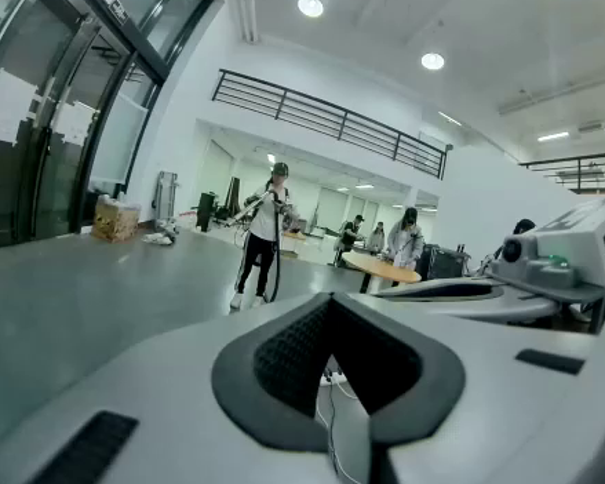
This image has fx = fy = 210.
Input: Which lies at the greater depth: pixel (481, 97) or pixel (262, 284)?
Output: pixel (481, 97)
Input: What depth does the camera see pixel (241, 44) at, in m? Number only.
Output: 3.74
Input: Which is the closer of the two, pixel (498, 196) or pixel (305, 3)?
Output: pixel (305, 3)
Input: Tell me how far it is between pixel (174, 142) and pixel (498, 196). Use m. Number only.
Output: 6.85
Input: Quick one: depth of pixel (494, 246), in m? Number only.
Output: 3.32
Input: Give me the depth of pixel (174, 142). Use m. Number only.
Output: 3.48
